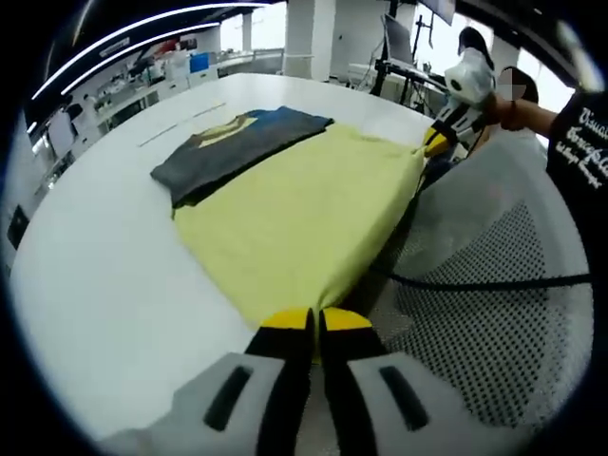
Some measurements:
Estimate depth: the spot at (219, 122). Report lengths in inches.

Approx. 15.5 in

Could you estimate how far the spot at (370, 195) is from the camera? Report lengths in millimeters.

Approx. 199 mm

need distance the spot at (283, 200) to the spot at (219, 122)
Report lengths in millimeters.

Approx. 340 mm

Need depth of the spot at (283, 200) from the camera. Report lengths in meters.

Approx. 0.213 m

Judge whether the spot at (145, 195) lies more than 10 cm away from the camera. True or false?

True

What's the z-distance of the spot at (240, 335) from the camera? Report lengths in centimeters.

Approx. 13.8 cm

